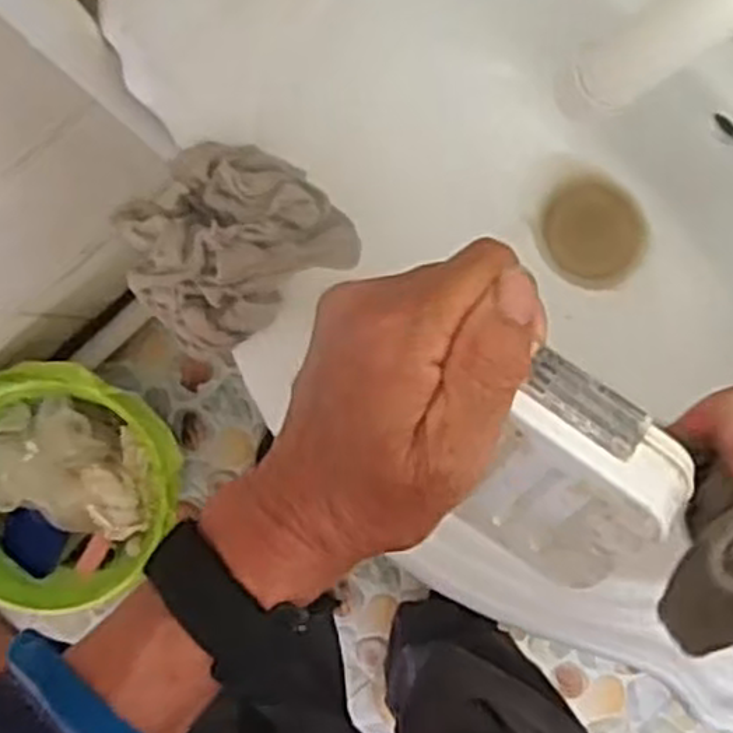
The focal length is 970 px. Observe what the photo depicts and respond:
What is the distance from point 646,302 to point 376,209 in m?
0.201

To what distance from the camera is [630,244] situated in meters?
0.657

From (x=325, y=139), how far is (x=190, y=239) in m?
0.124

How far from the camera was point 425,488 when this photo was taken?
0.306 meters

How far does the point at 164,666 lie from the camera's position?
0.312 metres

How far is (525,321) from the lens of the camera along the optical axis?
0.300 m

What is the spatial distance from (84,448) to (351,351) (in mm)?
801

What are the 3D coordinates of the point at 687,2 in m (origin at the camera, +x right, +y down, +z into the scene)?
(0.100, -0.114, 0.301)

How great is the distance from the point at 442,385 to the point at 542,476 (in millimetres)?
58

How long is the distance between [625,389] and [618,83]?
383 mm

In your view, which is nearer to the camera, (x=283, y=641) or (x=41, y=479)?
(x=283, y=641)

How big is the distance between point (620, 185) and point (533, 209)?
6.0 cm

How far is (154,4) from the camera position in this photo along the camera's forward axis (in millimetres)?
519

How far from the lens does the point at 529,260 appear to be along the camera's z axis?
65.8 centimetres

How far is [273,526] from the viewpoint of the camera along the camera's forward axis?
12.90 inches

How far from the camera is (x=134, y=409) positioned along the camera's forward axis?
3.386ft

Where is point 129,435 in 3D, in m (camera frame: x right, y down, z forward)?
(-0.260, 0.076, 1.079)

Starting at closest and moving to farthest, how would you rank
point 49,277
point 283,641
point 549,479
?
point 549,479
point 283,641
point 49,277

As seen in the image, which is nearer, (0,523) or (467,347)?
(467,347)

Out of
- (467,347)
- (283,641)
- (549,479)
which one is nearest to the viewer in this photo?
(467,347)

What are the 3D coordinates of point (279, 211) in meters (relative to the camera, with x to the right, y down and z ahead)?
(-0.043, -0.077, 0.484)

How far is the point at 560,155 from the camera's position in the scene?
0.648m

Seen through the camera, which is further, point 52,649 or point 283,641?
point 283,641
